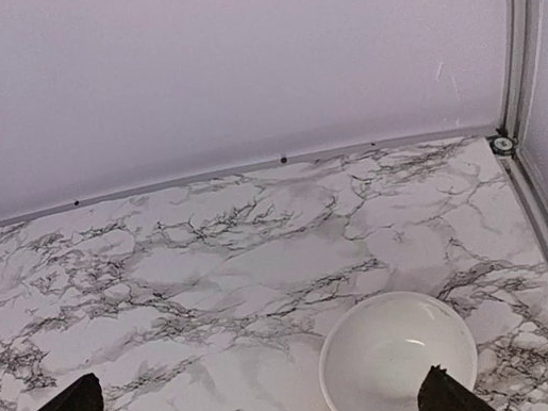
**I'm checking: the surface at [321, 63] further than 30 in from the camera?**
no

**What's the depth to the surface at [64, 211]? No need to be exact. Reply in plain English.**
24 in, roughly.

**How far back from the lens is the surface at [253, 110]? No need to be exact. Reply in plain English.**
Close to 19 in.

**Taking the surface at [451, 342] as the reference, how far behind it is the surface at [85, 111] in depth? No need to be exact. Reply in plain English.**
Looks like 10 in.

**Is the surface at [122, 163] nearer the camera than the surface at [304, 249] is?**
no

